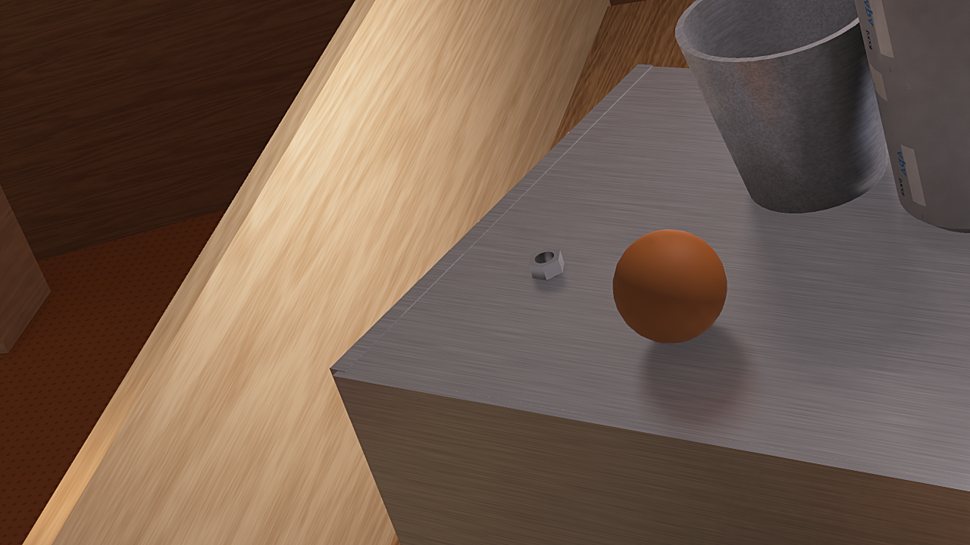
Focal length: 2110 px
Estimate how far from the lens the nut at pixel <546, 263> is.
86.0 cm.

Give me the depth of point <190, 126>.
378.9 cm.

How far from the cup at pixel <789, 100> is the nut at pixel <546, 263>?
12.2 cm.

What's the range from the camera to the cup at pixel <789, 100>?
81.1 cm.

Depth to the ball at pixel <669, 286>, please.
77.0 cm.

